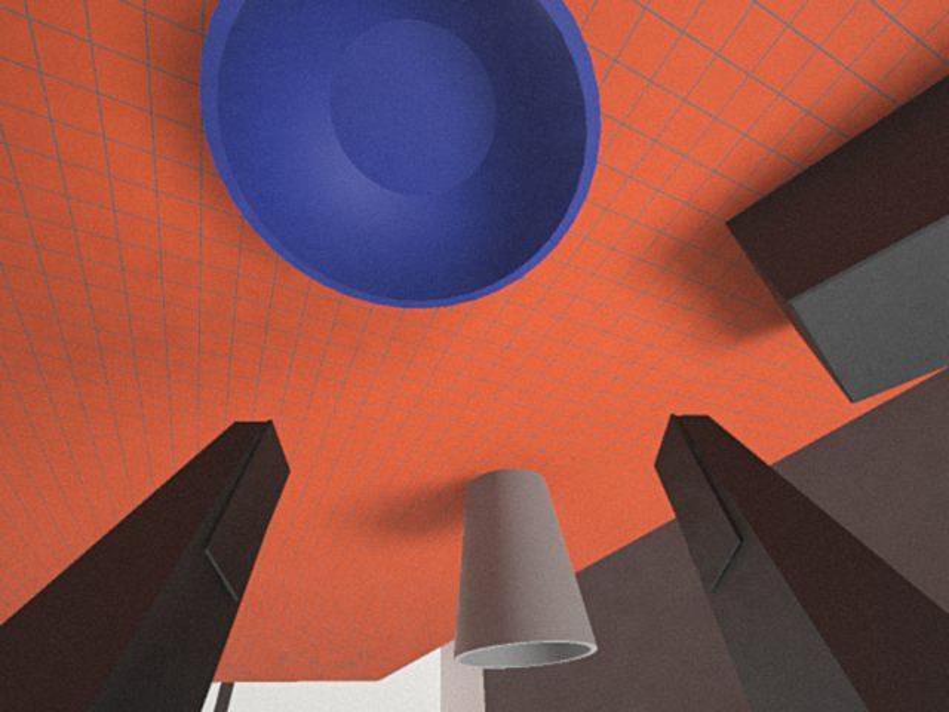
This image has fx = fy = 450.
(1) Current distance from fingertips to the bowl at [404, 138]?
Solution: 83 mm
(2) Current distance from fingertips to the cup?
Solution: 155 mm
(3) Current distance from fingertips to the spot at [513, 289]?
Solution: 83 mm
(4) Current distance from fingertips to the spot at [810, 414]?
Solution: 235 mm
